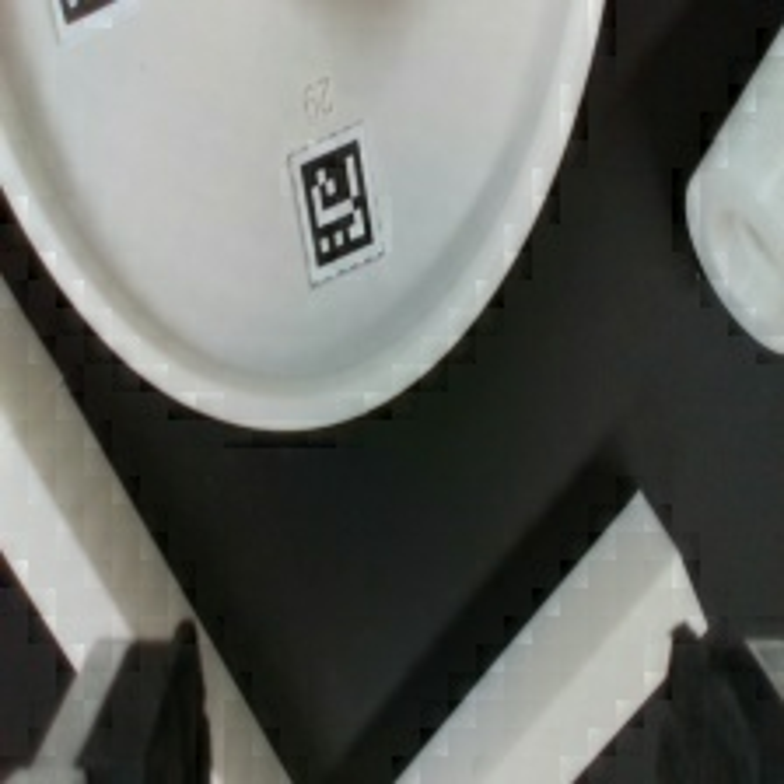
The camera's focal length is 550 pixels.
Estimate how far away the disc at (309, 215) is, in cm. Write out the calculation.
Actual size: about 16.3 cm
Edge pixels: (19, 215), (533, 215)
Size in pixels = 533 - 19 = 514 px
Distance = focal length * actual size / size in pixels = 550 * 16.3 / 514 = 17.4 cm
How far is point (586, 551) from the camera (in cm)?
21.4
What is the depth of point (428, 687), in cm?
22.1
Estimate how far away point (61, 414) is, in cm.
18.9
